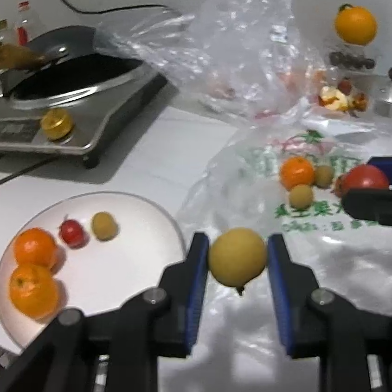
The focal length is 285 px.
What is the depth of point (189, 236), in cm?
25.6
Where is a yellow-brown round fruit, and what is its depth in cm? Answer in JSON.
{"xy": [237, 263], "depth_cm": 10.7}
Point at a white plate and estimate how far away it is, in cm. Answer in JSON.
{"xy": [140, 215], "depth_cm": 25.6}
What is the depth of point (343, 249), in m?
0.25
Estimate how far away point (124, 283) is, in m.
0.21
